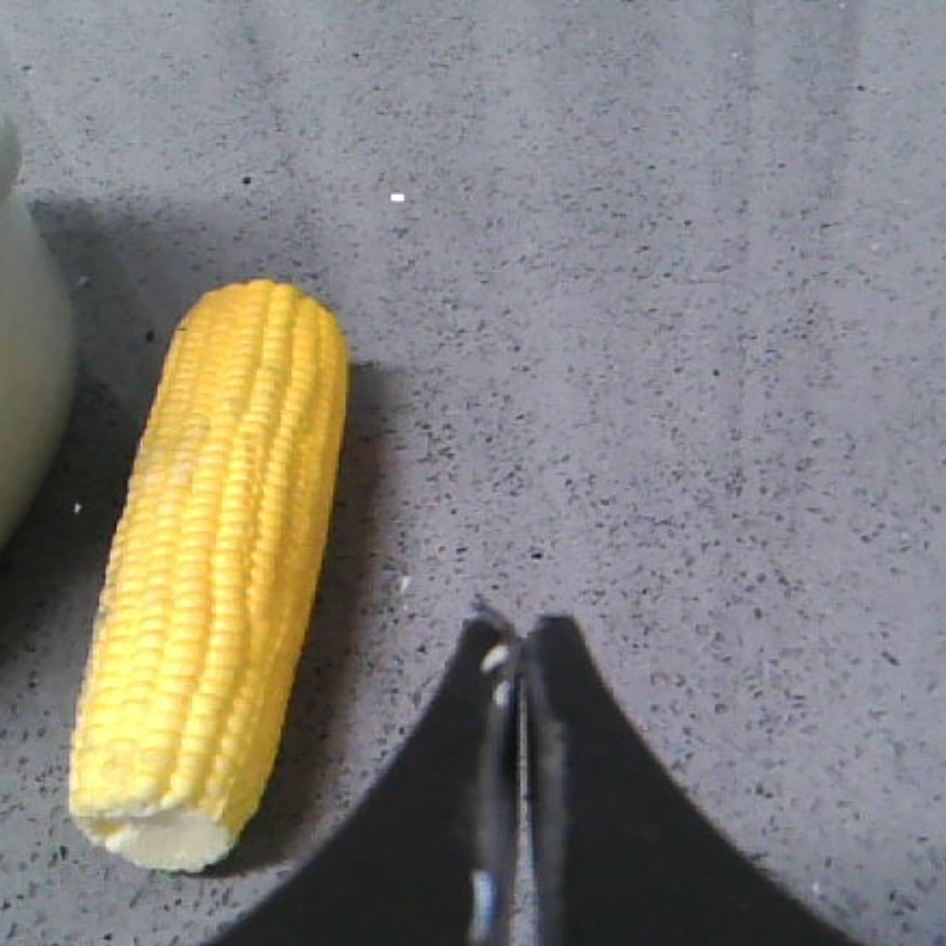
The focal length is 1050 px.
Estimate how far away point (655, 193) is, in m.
0.397
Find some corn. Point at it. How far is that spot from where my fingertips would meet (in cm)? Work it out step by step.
Where the fingertips would meet: at (524, 691), depth ≈ 11.7 cm
Corn: at (219, 541), depth ≈ 23.8 cm
Forward = object depth - fingertip depth = 23.8 - 11.7 = 12.1 cm
Right of the fingertips ≈ -6.8 cm
Down from the fingertips ≈ -0.1 cm
Straight-line distance = sqrt(forward^2 + right^2 + down^2) = sqrt(12.1^2 + (-6.8)^2 + (-0.1)^2) = 13.9 cm
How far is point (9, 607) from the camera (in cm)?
28.8
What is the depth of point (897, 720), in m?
0.239
